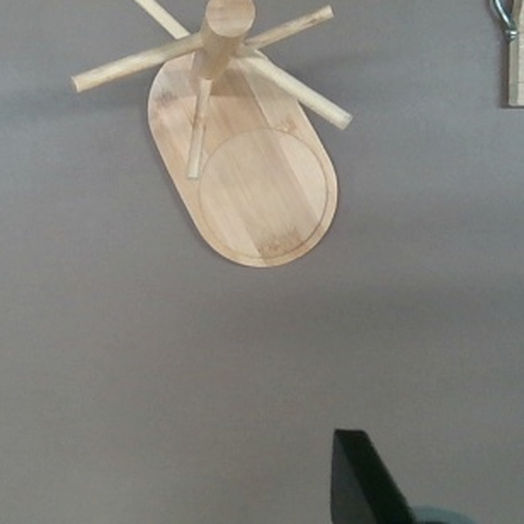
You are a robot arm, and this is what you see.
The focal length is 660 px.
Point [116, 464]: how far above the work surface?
It's 0 cm up.
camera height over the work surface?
It's 62 cm up.
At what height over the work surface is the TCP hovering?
I'd estimate 46 cm.
